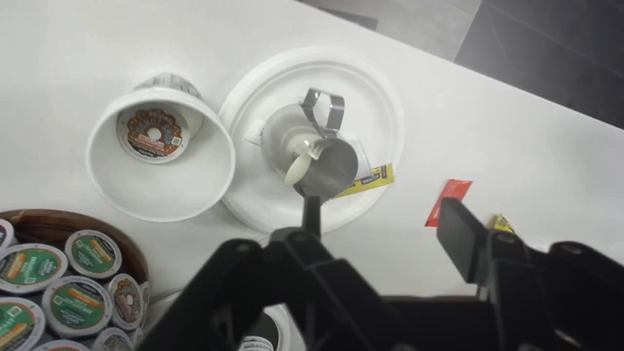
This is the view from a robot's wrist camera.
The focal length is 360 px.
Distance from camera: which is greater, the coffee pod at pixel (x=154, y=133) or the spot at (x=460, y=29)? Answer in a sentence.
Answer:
Between the coffee pod at pixel (x=154, y=133) and the spot at (x=460, y=29), the one lying at greater depth is the spot at (x=460, y=29).
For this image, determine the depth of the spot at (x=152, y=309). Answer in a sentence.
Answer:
The spot at (x=152, y=309) is at a depth of 16.4 inches.
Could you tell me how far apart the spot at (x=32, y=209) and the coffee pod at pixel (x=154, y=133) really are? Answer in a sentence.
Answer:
The distance separating the spot at (x=32, y=209) and the coffee pod at pixel (x=154, y=133) is roughly 6.9 inches.
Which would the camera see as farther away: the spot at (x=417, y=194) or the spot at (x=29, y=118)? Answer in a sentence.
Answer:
Of the spot at (x=417, y=194) and the spot at (x=29, y=118), the one with the larger depth is the spot at (x=417, y=194).
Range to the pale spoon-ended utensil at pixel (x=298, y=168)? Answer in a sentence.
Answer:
The pale spoon-ended utensil at pixel (x=298, y=168) has a depth from the camera of 10.9 inches.
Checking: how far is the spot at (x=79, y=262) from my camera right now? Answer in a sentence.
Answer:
The spot at (x=79, y=262) appears at a camera distance of 12.1 inches.
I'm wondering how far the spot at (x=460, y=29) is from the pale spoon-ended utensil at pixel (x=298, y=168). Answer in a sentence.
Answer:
The pale spoon-ended utensil at pixel (x=298, y=168) and the spot at (x=460, y=29) sit about 52.5 inches from each other.
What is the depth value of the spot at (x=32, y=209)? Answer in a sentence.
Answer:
The spot at (x=32, y=209) sits 13.4 inches from the camera.
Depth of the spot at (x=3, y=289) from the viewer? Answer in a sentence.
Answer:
The camera is separated from the spot at (x=3, y=289) by 10.0 inches.
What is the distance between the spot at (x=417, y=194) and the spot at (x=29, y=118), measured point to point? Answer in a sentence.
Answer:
Measured in 3D, the distance from the spot at (x=417, y=194) to the spot at (x=29, y=118) is 17.3 inches.
